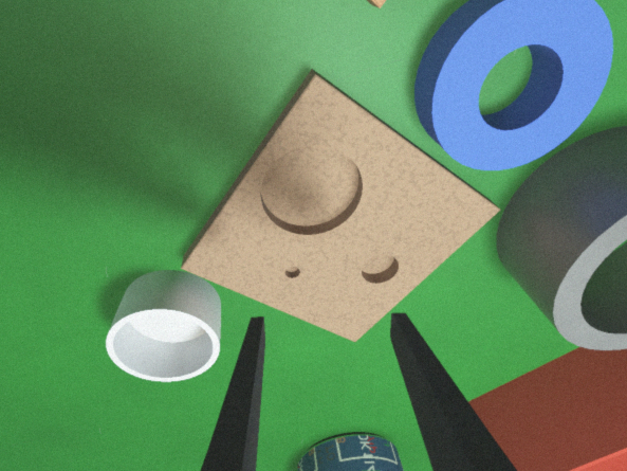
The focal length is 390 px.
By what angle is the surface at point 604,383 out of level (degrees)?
90°.
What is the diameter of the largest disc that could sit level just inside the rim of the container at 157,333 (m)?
0.048 meters.
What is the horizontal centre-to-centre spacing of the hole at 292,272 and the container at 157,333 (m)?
0.072 meters.
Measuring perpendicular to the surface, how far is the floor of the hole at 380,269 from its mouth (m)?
0.008 meters.
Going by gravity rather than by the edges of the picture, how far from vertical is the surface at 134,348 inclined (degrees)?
1°.
